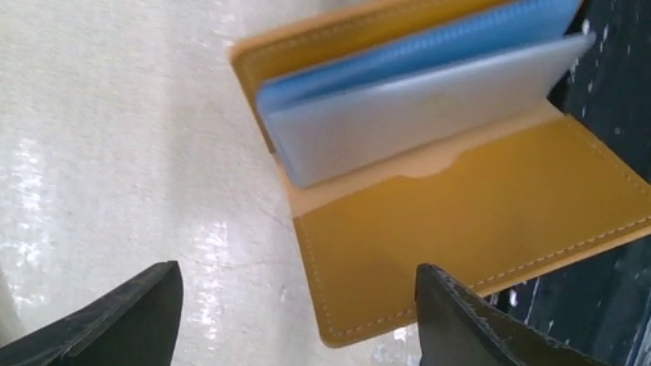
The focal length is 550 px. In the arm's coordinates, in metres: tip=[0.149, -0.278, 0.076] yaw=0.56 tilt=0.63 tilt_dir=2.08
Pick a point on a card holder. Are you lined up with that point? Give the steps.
Card holder: pixel (507, 199)
Where the gripper would land if lowered straight down: (296, 245)
Gap right in the picture: about 0.063 m
Gap up in the picture: about 0.016 m
Picture right, in the arm's axes = (cos(yaw), sin(yaw)) = (cos(0.56), sin(0.56)) = (0.847, 0.531)
Picture up, in the arm's axes = (-sin(yaw), cos(yaw)) = (-0.531, 0.847)
Move = gap right * picture right + gap up * picture up = 0.063 * (0.847, 0.531) + 0.016 * (-0.531, 0.847) = (0.045, 0.047) m
New position = tip + move = (0.149, -0.278) + (0.045, 0.047) = (0.194, -0.231) m
Distance to move = sqrt(0.045^2 + 0.047^2) = 0.065 m
Lined up (within 0.02 m)? 0.065 >= 0.02, so no
